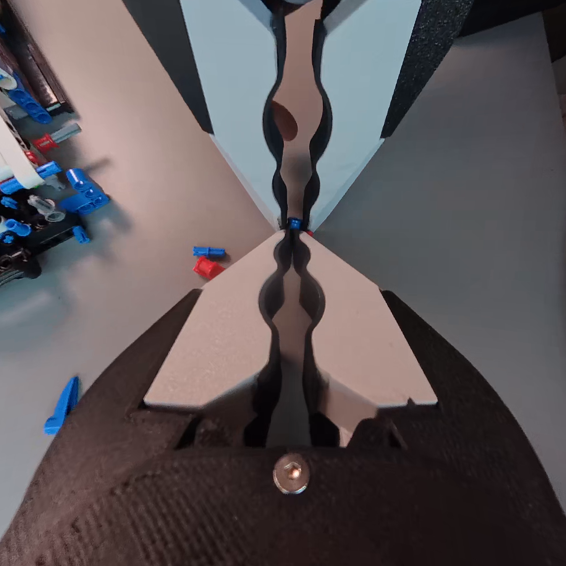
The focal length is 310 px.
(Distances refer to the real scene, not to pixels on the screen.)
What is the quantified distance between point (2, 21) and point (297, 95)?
0.185 meters

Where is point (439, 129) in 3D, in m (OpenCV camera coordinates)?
(0.096, -0.094, 0.178)

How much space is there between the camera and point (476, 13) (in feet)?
0.599

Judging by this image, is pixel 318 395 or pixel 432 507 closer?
pixel 432 507

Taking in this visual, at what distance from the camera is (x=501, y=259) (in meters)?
0.162

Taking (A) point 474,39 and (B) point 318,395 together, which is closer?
(B) point 318,395

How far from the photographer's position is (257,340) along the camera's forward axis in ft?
0.263

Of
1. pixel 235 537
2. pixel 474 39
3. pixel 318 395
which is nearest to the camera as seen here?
pixel 235 537

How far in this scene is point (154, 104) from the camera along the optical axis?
0.181 meters

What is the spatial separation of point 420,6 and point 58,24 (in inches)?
9.19

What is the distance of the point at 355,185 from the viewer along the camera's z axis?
0.171 metres

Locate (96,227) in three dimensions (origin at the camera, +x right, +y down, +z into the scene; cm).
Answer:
(-9.8, -3.0, 16.5)

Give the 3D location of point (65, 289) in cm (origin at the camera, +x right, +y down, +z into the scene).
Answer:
(-10.8, 0.2, 15.8)

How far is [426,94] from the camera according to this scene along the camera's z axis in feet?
0.602

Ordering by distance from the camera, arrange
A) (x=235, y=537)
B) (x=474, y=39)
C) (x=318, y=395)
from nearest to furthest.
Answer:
(x=235, y=537) < (x=318, y=395) < (x=474, y=39)

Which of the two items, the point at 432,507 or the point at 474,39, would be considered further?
the point at 474,39

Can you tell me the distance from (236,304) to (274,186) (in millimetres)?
59

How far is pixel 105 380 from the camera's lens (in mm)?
72

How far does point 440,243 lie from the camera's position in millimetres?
164

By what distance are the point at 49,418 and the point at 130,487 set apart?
0.122 meters

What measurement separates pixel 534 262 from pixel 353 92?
14.1cm

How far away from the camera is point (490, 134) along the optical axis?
0.583ft
